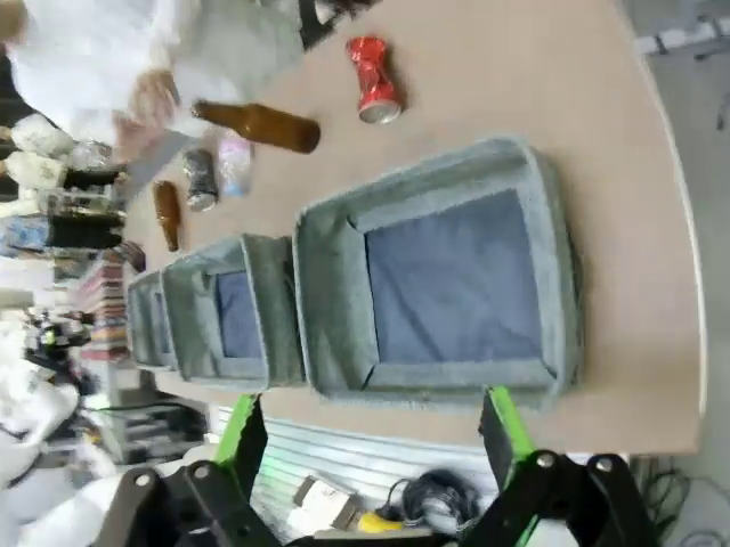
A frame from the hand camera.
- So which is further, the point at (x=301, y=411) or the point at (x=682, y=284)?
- The point at (x=301, y=411)
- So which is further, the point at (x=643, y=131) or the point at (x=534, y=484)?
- The point at (x=643, y=131)
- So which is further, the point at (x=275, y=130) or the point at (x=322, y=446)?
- The point at (x=322, y=446)
